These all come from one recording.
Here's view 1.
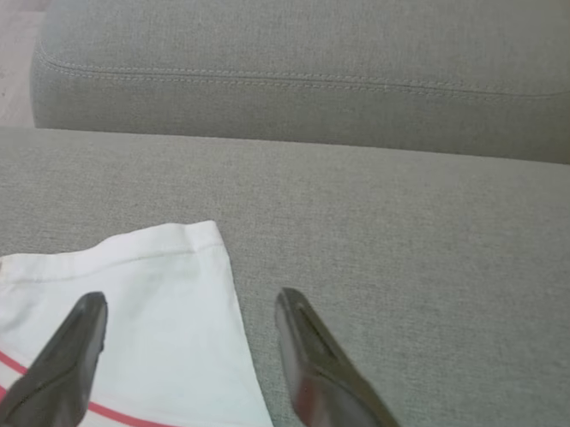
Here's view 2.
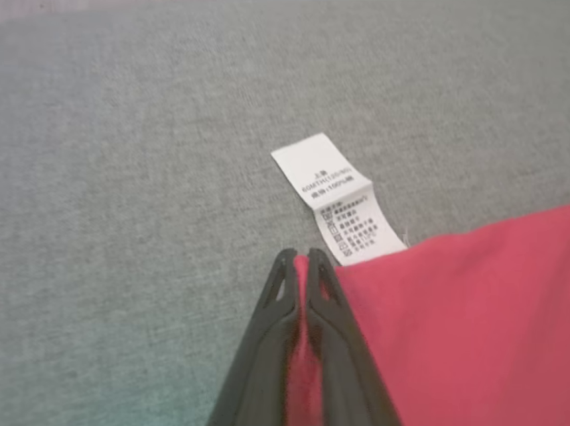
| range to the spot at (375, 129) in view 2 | 0.147 meters |
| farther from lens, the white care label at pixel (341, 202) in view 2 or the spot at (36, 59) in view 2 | the spot at (36, 59) in view 2 |
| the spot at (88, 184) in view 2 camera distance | 0.128 meters |
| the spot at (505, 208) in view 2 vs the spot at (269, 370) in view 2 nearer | the spot at (269, 370) in view 2 |
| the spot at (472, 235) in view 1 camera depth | 0.268 meters |
